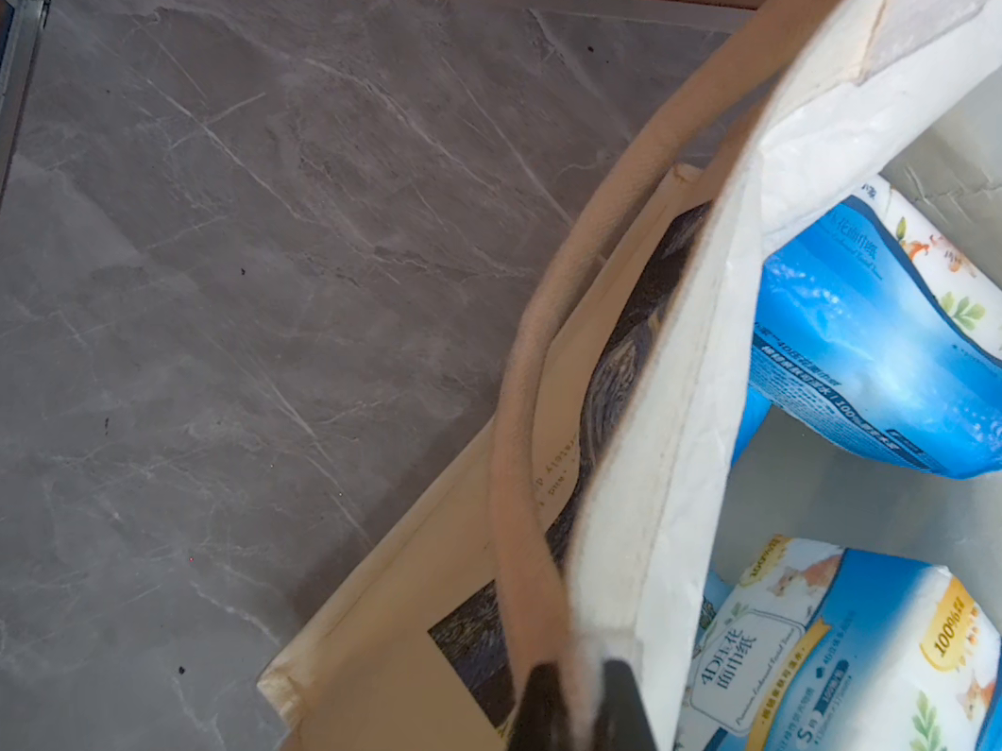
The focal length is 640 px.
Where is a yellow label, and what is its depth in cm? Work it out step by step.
Location: (946, 638)
Endpoints: (935, 667), (968, 595)
Size in pixels = √((968 − 935)² + (667 − 595)²) = 79 px
Actual size ≈ 2.7 cm
Distance = focal length × actual size ÷ size in pixels = 640 × 2.7 ÷ 79 = 21.9 cm
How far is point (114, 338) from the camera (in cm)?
35.7
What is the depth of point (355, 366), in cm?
37.2
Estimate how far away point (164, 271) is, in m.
0.369
